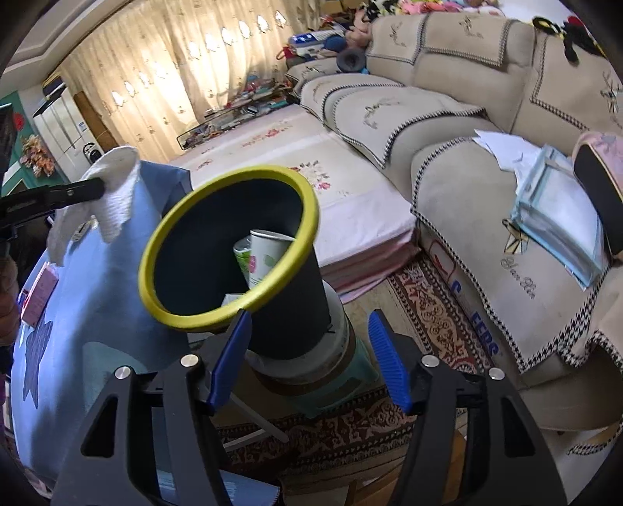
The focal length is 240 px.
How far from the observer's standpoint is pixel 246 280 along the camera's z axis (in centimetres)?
39.6

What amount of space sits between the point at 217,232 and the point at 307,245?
21.0 cm

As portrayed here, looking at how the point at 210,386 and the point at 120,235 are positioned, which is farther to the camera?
the point at 120,235

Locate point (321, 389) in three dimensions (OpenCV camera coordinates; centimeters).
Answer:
(2.5, 28.0, 44.3)

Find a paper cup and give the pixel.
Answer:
(269, 257)

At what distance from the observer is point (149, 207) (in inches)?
13.84

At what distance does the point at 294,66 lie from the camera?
1.569m

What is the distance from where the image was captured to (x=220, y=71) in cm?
191.3

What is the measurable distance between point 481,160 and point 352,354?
589 mm

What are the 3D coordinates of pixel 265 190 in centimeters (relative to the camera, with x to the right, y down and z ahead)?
(-6.0, -8.9, 31.7)

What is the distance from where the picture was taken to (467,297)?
613 mm

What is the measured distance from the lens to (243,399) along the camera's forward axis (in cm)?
73.0

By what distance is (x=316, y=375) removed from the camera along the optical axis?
0.397 m

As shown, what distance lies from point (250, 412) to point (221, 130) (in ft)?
7.885

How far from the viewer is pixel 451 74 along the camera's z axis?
0.771 meters

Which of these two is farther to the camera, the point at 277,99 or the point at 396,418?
the point at 277,99

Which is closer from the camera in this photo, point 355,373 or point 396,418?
point 355,373

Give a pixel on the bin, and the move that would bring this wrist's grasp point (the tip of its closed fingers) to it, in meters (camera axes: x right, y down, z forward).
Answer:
(230, 241), offset (-0.129, -0.057, 0.245)

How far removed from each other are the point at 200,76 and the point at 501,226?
113.77 inches

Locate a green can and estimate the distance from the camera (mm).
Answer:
(243, 257), 353 mm
